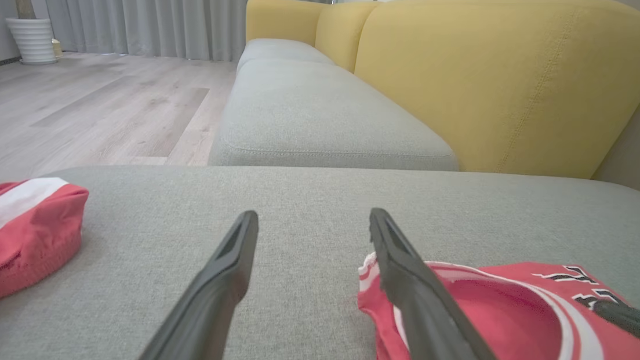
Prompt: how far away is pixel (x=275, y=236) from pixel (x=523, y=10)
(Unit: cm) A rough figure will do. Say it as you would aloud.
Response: Seventy-one centimetres.

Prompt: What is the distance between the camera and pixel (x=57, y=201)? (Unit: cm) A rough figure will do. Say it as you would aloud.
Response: Twenty-one centimetres.

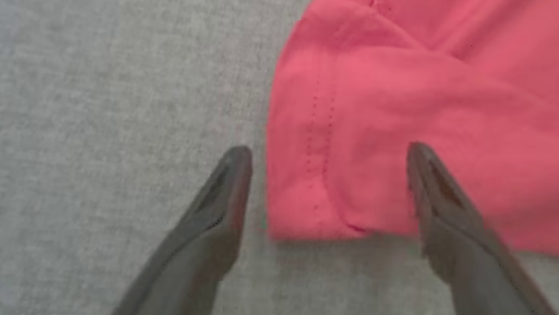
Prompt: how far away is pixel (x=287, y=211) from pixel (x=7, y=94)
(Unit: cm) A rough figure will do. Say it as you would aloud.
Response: Nine centimetres.

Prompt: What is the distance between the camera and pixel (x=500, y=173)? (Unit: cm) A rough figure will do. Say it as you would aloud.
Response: Eleven centimetres.

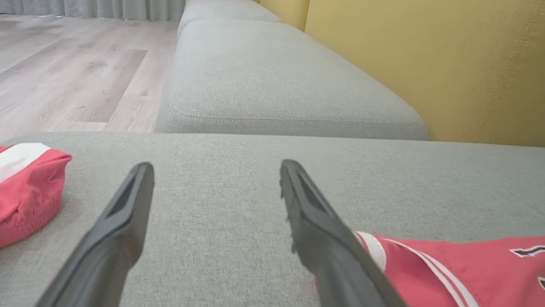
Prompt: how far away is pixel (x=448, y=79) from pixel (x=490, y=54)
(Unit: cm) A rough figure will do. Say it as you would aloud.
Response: Ten centimetres.

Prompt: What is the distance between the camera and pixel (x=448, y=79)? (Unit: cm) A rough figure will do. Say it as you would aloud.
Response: Seventy-four centimetres.

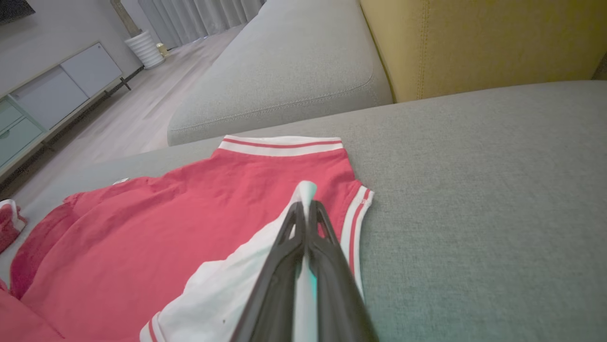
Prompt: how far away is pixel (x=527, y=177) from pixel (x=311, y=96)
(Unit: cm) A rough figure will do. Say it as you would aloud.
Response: Thirty-nine centimetres.

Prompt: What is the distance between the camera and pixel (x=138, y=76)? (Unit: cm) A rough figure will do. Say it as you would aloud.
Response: Two hundred eighty-three centimetres.

